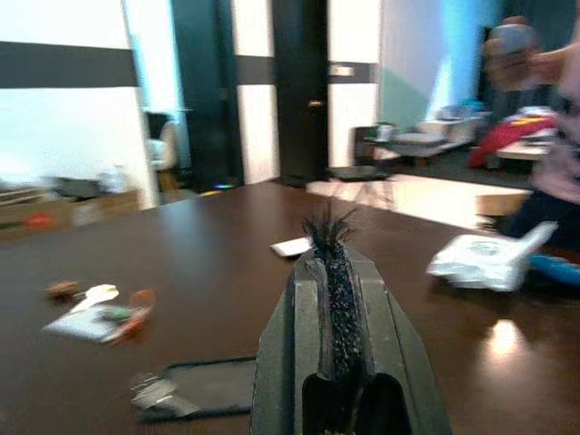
Prompt: How much distance separates the camera from point 346,416? Tell me briefly.
Response: Close to 2.8 in.

Prompt: Point 266,362 or point 191,366: which one is nearer the camera? Answer in a sentence.
Response: That's point 266,362.

Prompt: How far are point 191,366 and point 266,417 from each other? Tell me briefly.
Response: roughly 14.7 in

Prompt: Say the depth of point 266,417. Answer in a sentence.
Response: I'd estimate 2.5 in.

Prompt: What's the camera depth reading for point 381,421? Answer in a sentence.
Response: Point 381,421 sits about 2.7 in away.

Prompt: Is point 321,391 less than 1 in away from where the picture was taken?
Response: no

Prompt: From the camera, how far is point 140,394? Tell me briefly.
Response: Close to 14.1 in.

Prompt: So how far is point 321,391 from point 381,421? Answer in a sentence.
Response: I'd say 0.5 in.

